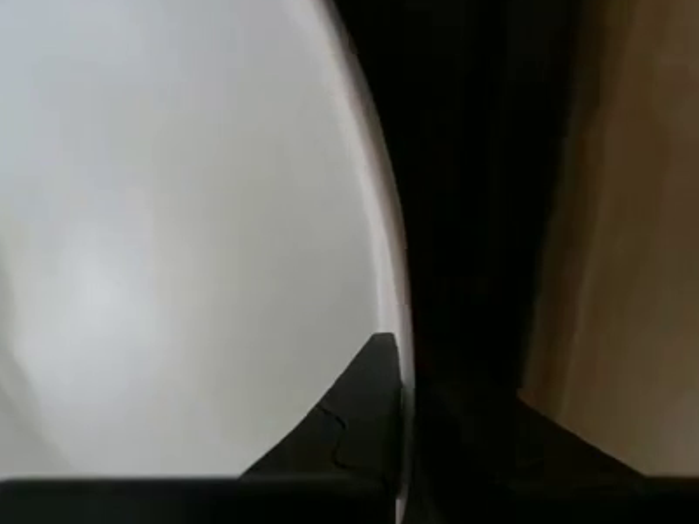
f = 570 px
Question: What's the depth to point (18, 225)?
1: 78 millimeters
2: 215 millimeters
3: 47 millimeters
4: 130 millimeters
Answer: 2

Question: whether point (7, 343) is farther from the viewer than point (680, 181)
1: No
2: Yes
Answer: 2

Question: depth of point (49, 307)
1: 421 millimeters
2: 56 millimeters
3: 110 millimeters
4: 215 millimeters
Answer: 4

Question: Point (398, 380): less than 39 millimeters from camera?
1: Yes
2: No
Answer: 2

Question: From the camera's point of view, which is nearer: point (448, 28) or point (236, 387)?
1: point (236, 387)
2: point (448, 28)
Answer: 2

